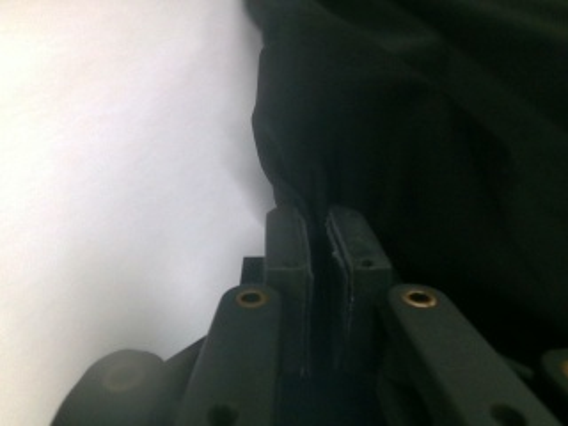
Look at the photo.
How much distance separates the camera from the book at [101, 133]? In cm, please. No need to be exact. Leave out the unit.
Not in the image
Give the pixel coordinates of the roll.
No roll visible
At which pixel can you see the cloth, and how far away, in cm?
[291, 187], 11cm
